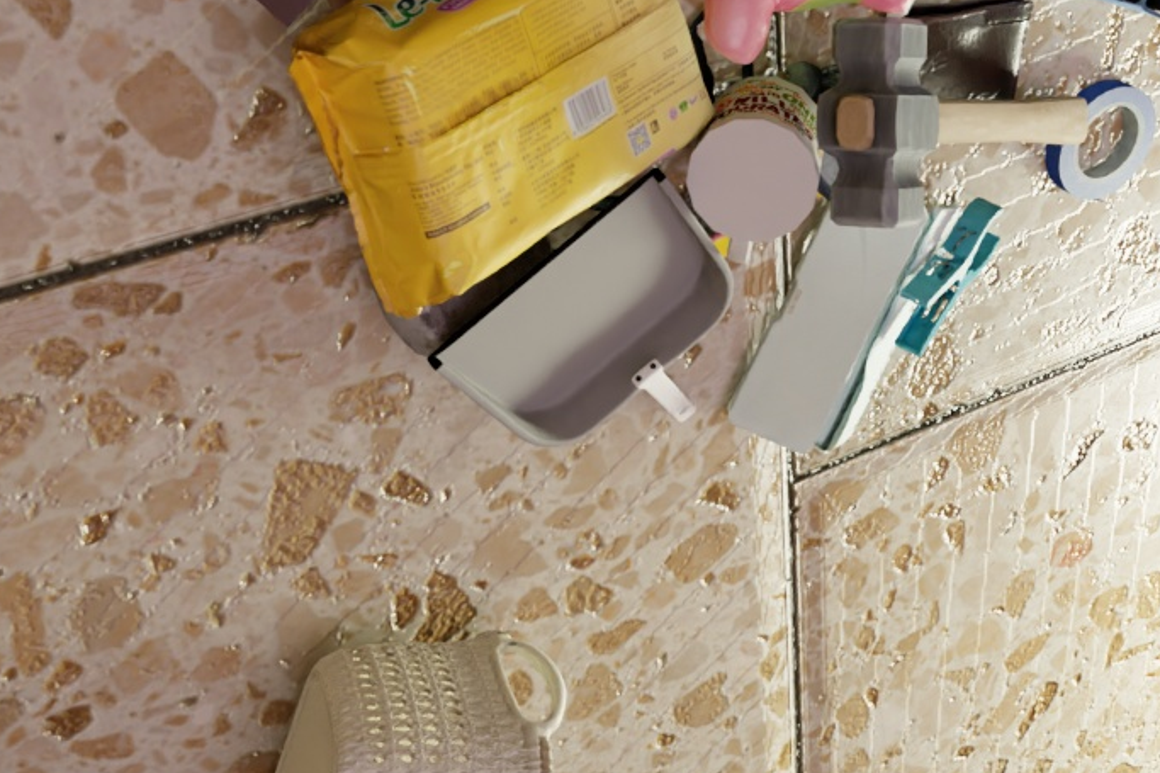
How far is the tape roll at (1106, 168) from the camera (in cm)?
117.0
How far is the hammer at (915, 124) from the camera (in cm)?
99.6
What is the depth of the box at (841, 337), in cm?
109.5
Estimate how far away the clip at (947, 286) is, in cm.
109.1
